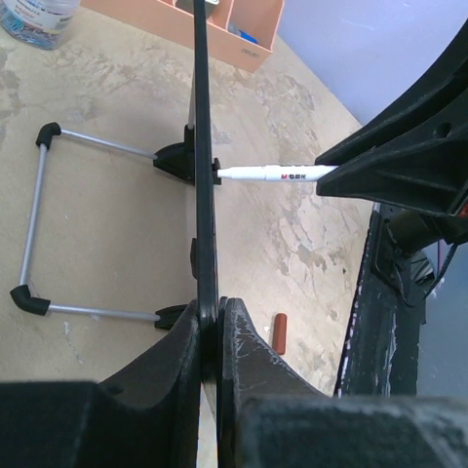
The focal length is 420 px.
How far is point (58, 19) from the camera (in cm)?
36.3
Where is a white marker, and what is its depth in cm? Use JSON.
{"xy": [254, 173], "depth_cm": 25.2}
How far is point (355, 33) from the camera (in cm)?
73.2
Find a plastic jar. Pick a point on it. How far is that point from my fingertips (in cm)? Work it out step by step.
Where the fingertips would meet: at (220, 309), depth ~ 14.8 cm
Plastic jar: at (33, 19), depth ~ 35.3 cm
Ahead = object depth - fingertip depth = 35.3 - 14.8 = 20.5 cm
Right of the fingertips ~ -17.0 cm
Down from the fingertips ~ -21.1 cm
Straight-line distance = sqrt(ahead**2 + right**2 + down**2) = sqrt(20.5**2 + (-17.0)**2 + (-21.1)**2) = 34.0 cm
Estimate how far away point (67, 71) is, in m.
0.39
